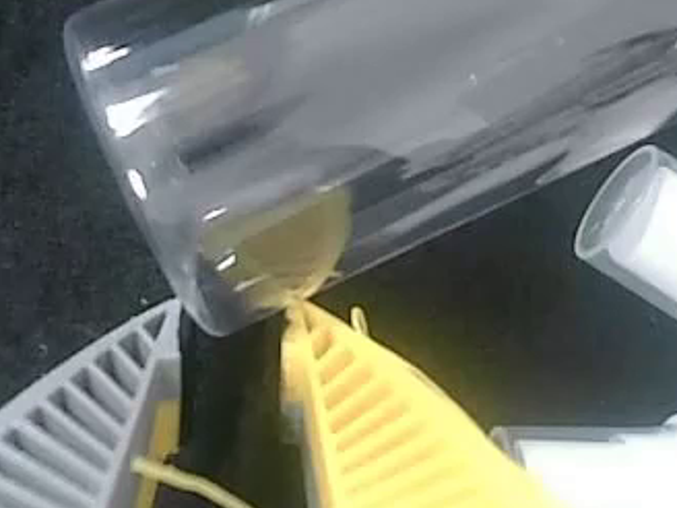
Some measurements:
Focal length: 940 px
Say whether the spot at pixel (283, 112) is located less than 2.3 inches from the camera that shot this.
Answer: No
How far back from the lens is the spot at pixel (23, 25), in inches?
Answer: 5.3 inches
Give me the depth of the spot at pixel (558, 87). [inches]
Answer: 4.2 inches
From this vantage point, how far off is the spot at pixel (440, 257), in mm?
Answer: 138 millimetres
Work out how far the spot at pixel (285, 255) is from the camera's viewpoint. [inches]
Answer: 4.3 inches
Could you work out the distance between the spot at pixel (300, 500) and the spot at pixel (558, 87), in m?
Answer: 0.069 metres
